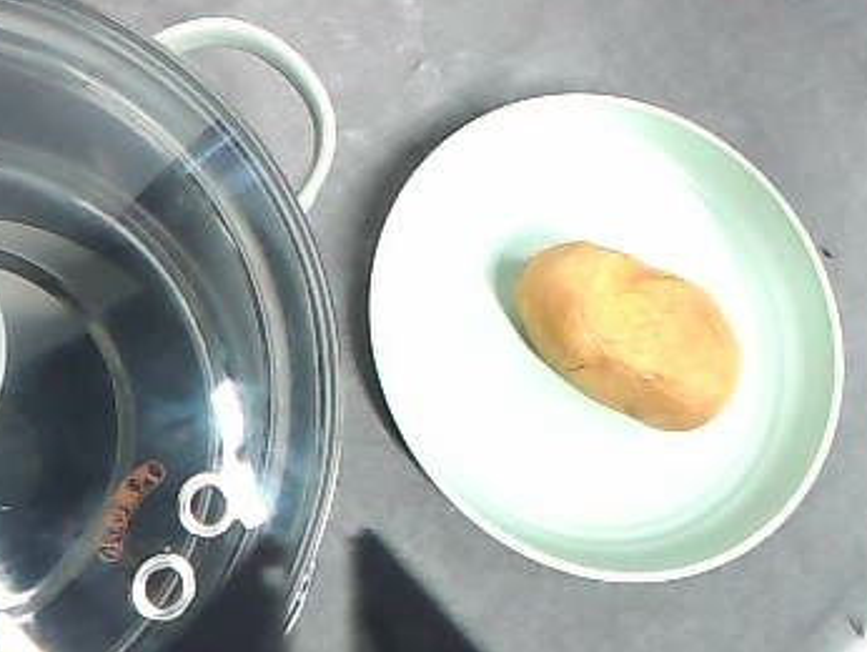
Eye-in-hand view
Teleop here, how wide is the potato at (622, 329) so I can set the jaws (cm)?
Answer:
5.5 centimeters.
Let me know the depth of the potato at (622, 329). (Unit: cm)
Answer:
43.3 centimeters.
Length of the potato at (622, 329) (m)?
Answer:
0.091 meters.
